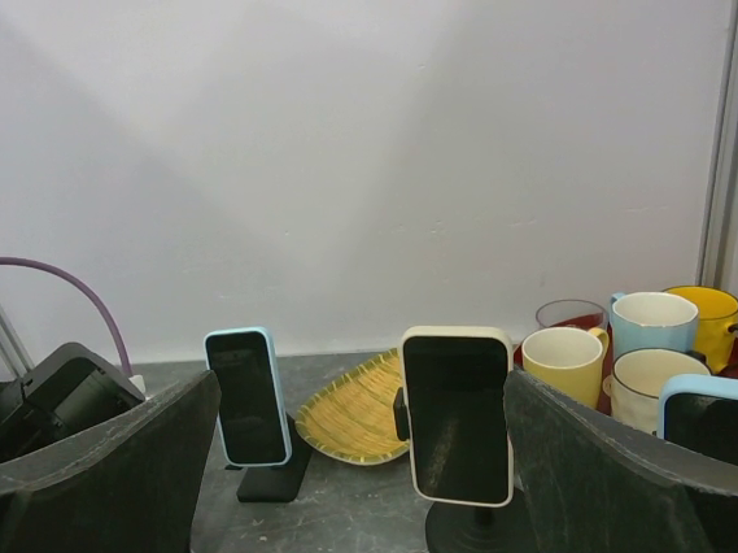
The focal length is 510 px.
How far to the left or right of where the gripper is pointing is the blue phone at (254, 431)?
A: 11.4 centimeters left
B: 11.4 centimeters right
-> A
Is the cream phone at (455, 366) less than 10 centimeters from where the fingers end?
A: Yes
B: No
-> B
distance from camera to the blue phone at (254, 431)?
A: 175.2 centimeters
B: 316.7 centimeters
C: 97.0 centimeters
D: 53.6 centimeters
-> D
Camera view: the round black stand at (481, 545) left or right of the gripper?
A: left
B: right
-> B
